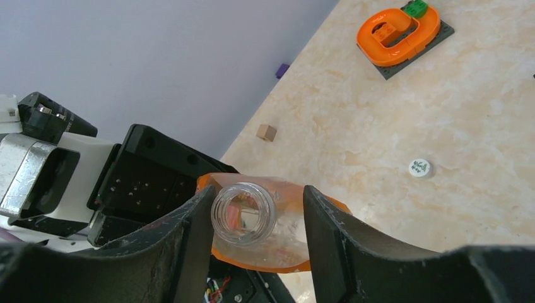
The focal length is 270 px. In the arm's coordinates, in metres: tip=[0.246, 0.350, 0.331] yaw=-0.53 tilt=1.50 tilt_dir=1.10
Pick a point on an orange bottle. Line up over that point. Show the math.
Orange bottle: at (257, 207)
Where the gripper would land: (412, 278)
Gap right in the picture ≈ 0.001 m
Gap up in the picture ≈ -0.011 m (measured parallel to the ground, though from here the point appears above the landing spot)
Picture right, in the arm's axes = (cos(yaw), sin(yaw)) = (cos(-0.53), sin(-0.53)) = (0.863, -0.506)
Picture up, in the arm's axes = (-sin(yaw), cos(yaw)) = (0.506, 0.863)
Move = gap right * picture right + gap up * picture up = 0.001 * (0.863, -0.506) + (-0.011) * (0.506, 0.863) = (-0.005, -0.010) m
Goal = tip + move = (0.246, 0.350) + (-0.005, -0.010) = (0.241, 0.340) m
Distance to move = sqrt((-0.005)^2 + (-0.010)^2) = 0.011 m
Lined up to begin with (within 0.02 m)? 0.011 < 0.02, so yes
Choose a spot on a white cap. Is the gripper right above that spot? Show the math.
White cap: at (420, 167)
Where the gripper would land: (412, 278)
Gap right in the picture ≈ 0.056 m
Gap up in the picture ≈ 0.144 m
Picture right, in the arm's axes = (cos(yaw), sin(yaw)) = (cos(-0.53), sin(-0.53)) = (0.863, -0.506)
Picture up, in the arm's axes = (-sin(yaw), cos(yaw)) = (0.506, 0.863)
Move = gap right * picture right + gap up * picture up = 0.056 * (0.863, -0.506) + 0.144 * (0.506, 0.863) = (0.121, 0.096) m
Goal = tip + move = (0.246, 0.350) + (0.121, 0.096) = (0.367, 0.446) m
Distance to move = sqrt(0.121^2 + 0.096^2) = 0.154 m
Lined up (within 0.02 m)? 0.154 >= 0.02, so no
